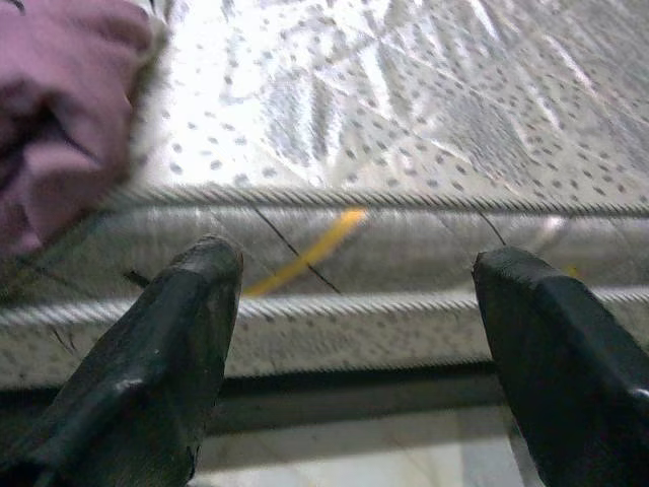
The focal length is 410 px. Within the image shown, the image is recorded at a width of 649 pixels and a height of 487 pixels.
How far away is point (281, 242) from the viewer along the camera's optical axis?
0.246m

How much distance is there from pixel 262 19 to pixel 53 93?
0.247 m

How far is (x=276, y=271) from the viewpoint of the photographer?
256mm

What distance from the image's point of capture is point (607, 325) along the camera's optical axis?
6.3 cm

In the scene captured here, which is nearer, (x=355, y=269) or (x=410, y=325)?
(x=355, y=269)

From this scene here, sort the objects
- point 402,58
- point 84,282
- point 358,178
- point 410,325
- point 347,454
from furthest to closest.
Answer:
point 347,454 → point 402,58 → point 410,325 → point 358,178 → point 84,282

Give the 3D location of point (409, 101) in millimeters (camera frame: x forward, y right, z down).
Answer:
(335, 69, -111)

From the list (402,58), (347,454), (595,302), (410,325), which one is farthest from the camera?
(347,454)

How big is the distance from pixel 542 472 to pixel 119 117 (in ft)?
0.651

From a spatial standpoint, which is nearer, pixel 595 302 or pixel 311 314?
pixel 595 302

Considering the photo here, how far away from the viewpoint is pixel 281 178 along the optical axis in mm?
255

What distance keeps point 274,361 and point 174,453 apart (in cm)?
29.0

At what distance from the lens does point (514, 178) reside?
0.302 meters

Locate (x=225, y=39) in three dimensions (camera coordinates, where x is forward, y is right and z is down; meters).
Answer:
(0.335, -0.080, -0.162)

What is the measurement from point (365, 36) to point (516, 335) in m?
0.373

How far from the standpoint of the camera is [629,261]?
0.315 metres

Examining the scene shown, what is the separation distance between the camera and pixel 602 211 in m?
0.299

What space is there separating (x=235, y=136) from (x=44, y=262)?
130mm

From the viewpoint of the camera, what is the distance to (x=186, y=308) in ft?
0.216

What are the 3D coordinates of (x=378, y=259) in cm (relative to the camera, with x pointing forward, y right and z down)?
(26.7, 3.5, 1.3)

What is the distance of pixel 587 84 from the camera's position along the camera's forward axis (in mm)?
418

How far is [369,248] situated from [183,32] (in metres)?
0.230

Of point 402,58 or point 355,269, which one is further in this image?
point 402,58
